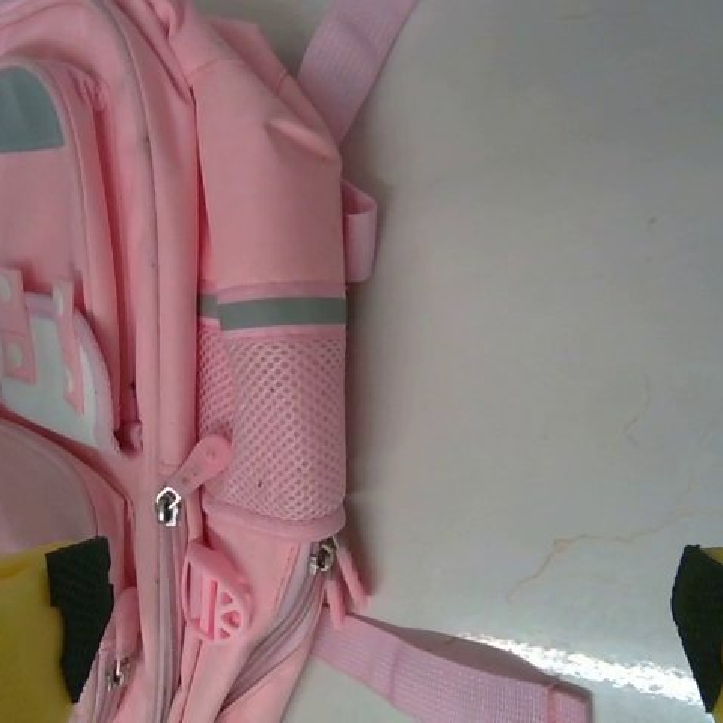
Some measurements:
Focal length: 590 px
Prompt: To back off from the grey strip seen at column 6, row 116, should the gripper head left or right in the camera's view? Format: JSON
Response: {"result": "right"}

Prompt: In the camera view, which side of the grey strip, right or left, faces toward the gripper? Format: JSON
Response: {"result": "right"}

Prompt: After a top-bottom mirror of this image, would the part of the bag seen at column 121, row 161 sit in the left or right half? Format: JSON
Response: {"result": "left"}

